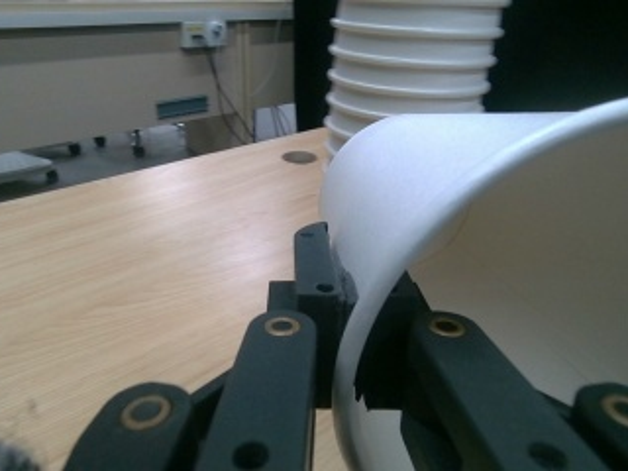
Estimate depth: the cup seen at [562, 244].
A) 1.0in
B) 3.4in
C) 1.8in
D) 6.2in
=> D)
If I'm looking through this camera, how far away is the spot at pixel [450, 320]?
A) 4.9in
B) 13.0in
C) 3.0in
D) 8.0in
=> C)
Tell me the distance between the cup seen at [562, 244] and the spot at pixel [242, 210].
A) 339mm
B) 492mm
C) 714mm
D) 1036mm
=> A)
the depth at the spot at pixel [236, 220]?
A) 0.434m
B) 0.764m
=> A)
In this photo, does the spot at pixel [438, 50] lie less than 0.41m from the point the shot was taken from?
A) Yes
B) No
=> A)
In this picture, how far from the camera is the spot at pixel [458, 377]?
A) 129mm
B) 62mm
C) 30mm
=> B)
